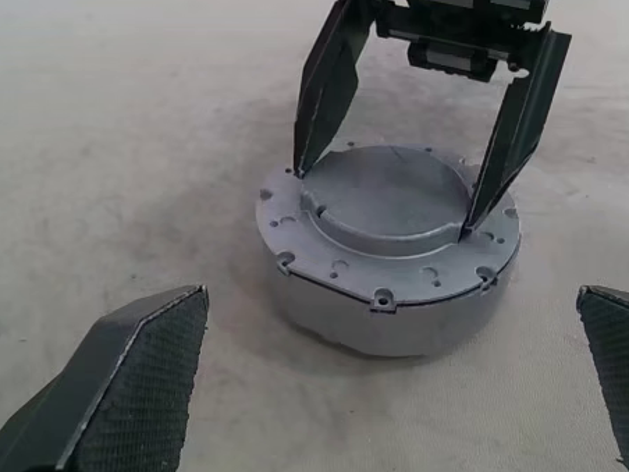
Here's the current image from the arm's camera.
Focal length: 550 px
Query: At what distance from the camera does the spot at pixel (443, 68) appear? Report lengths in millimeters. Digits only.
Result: 224
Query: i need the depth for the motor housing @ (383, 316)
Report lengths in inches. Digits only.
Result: 6.5
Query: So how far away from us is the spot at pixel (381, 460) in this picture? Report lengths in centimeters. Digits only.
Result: 16.5
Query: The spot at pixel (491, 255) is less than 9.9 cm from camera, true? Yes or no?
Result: No
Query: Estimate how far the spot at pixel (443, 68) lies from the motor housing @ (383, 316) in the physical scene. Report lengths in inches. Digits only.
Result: 4.5
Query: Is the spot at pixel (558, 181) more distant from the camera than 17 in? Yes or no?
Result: No
